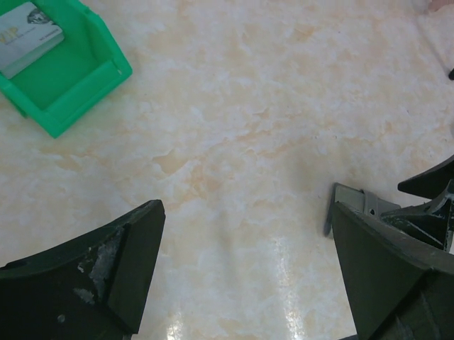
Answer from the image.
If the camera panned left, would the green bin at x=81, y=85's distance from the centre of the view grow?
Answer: no
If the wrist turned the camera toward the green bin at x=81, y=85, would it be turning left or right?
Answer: left
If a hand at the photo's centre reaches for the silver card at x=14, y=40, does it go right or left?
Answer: left
